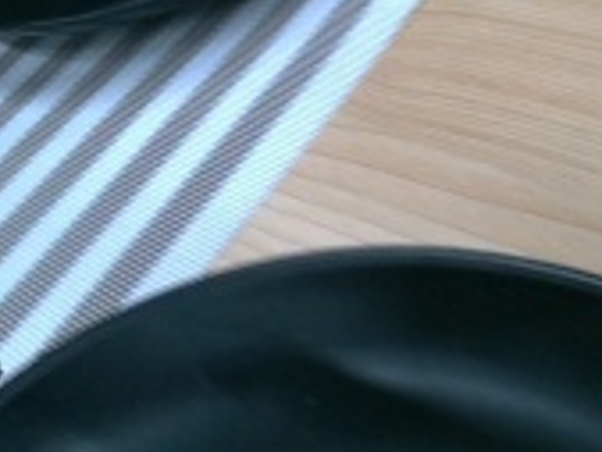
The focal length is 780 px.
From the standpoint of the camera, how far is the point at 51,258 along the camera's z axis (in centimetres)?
22.0

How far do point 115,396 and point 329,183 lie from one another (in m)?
0.09

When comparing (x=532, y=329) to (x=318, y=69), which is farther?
(x=318, y=69)

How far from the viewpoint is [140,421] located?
153 mm

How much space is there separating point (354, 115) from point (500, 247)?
6.1 cm

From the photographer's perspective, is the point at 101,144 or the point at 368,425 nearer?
the point at 368,425

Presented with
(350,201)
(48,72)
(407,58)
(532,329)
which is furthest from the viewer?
(48,72)

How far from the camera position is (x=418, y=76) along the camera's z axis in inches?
8.96

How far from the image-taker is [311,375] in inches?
6.00

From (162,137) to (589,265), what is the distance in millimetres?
129

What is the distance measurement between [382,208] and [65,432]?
9.7 centimetres

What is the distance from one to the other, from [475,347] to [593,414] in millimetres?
22

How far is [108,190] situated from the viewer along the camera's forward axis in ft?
0.76

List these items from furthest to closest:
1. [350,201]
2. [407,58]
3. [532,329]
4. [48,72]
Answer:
[48,72] → [407,58] → [350,201] → [532,329]

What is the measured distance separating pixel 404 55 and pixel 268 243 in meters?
0.07

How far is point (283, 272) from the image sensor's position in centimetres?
14.9

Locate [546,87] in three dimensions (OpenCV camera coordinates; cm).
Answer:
(6.7, -3.8, 21.4)

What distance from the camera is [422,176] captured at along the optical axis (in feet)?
0.68

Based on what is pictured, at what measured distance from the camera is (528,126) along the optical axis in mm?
208

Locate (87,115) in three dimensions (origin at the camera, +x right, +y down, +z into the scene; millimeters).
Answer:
(-71, -37, 252)

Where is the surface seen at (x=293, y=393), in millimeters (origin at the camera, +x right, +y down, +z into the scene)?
(-2, 33, 153)

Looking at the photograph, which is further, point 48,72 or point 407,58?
point 48,72

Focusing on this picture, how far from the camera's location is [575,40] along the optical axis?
0.22m
